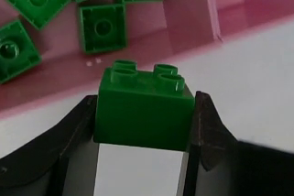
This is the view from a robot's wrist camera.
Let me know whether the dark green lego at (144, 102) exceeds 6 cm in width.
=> nope
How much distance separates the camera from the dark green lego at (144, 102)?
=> 115 mm
